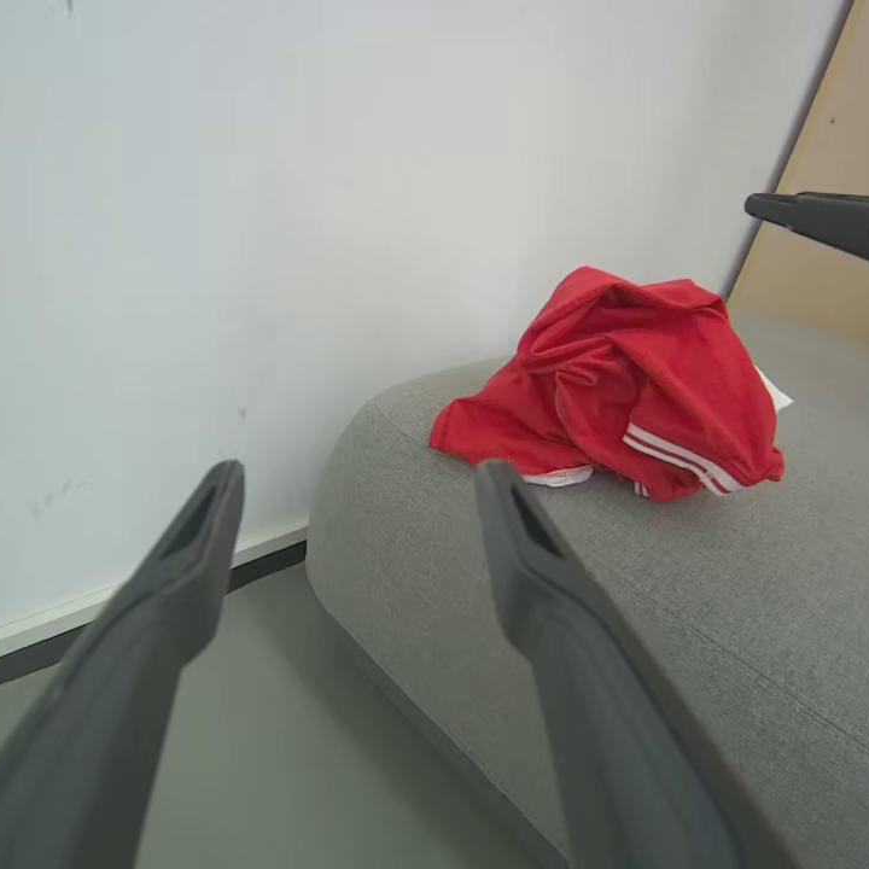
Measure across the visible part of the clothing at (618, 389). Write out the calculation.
Physical size: about 12.8 cm
Edge pixels: (604, 467), (637, 285)
Size in the image = sqrt((637 - 604)^2 + (467 - 285)^2) = 185 px
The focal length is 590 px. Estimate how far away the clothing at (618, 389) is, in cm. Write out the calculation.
Depth = focal length * physical size / size in the image = 590 * 12.8 / 185 = 40.8 cm
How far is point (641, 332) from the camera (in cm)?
41.4
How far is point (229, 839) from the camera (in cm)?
50.5
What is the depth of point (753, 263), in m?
1.23
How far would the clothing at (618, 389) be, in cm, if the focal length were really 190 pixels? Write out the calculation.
Depth = focal length * physical size / size in the image = 190 * 12.8 / 185 = 13.1 cm
